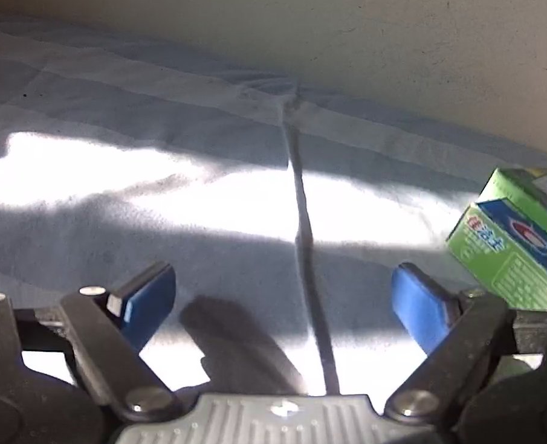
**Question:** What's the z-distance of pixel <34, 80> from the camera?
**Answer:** approximately 28.1cm

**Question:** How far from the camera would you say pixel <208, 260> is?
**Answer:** approximately 19.4cm

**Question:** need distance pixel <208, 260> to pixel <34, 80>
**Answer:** approximately 20.4cm

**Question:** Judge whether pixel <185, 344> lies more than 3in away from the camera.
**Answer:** yes

